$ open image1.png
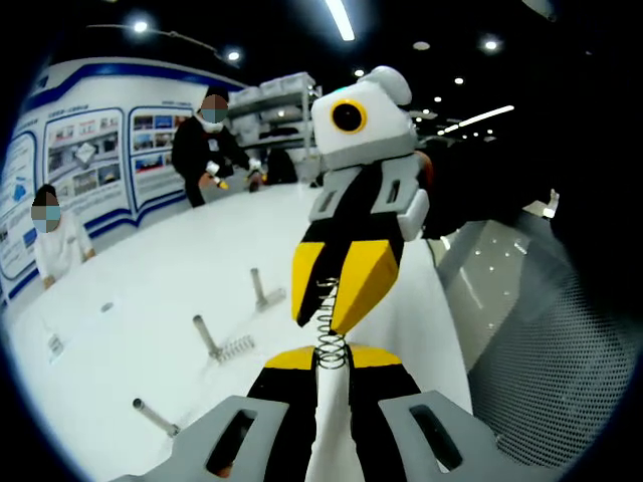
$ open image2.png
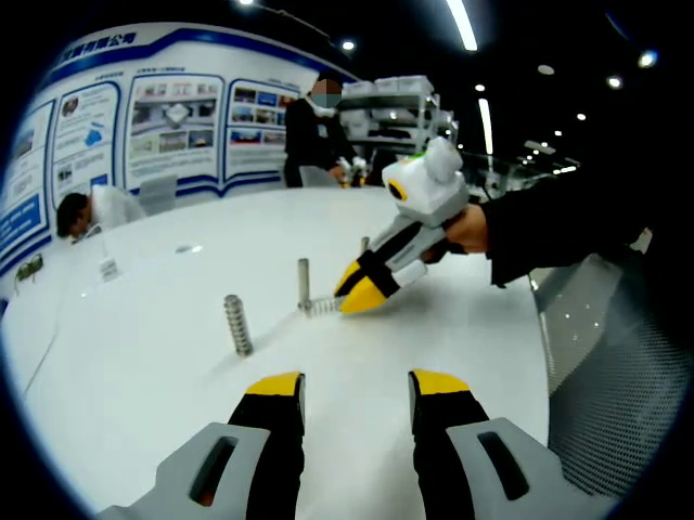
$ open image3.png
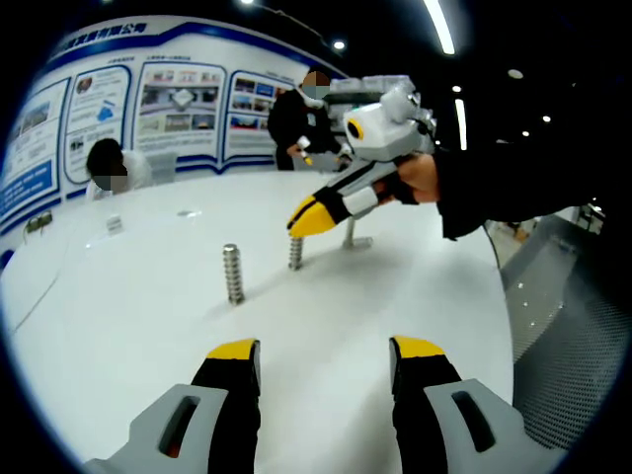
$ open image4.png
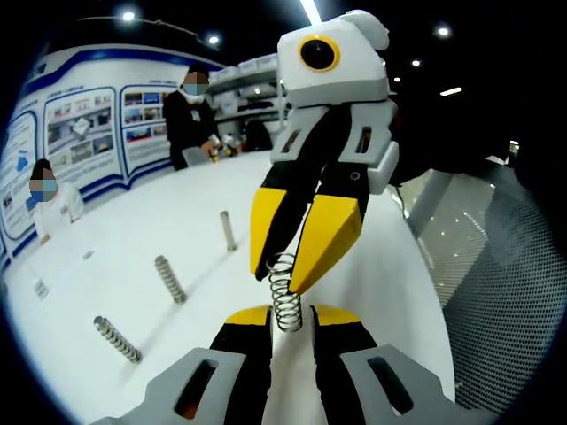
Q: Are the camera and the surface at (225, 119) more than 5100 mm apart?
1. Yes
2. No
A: 2
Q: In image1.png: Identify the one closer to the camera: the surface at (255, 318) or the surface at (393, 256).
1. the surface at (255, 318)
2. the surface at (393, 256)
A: 2
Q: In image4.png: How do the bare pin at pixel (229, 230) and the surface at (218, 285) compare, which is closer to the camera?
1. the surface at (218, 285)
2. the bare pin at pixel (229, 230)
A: 1
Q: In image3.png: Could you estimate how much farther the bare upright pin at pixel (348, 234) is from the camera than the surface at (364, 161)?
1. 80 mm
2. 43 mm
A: 1
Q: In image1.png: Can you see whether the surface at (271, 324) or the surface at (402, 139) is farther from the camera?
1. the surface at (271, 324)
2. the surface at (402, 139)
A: 1
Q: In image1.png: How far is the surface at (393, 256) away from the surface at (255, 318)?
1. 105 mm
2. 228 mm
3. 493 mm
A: 2
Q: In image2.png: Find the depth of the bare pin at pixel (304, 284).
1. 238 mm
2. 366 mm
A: 1
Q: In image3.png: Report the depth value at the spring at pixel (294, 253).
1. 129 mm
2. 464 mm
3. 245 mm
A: 3
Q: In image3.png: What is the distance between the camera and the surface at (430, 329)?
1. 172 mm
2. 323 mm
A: 1
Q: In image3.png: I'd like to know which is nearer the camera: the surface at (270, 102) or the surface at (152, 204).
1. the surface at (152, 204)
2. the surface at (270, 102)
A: 1
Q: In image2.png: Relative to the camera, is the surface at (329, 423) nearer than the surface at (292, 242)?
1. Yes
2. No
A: 1
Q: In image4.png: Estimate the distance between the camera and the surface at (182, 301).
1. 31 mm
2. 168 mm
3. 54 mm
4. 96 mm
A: 2
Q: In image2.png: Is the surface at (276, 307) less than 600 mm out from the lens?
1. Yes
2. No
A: 1
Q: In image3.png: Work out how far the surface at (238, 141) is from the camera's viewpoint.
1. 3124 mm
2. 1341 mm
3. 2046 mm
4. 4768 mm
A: 3
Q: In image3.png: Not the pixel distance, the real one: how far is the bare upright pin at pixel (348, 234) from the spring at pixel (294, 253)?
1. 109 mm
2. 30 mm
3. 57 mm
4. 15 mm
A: 1
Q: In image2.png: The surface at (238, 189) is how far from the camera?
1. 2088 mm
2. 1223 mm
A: 1
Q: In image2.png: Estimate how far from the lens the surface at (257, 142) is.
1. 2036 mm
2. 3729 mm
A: 1
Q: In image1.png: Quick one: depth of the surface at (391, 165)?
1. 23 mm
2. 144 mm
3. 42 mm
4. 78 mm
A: 2
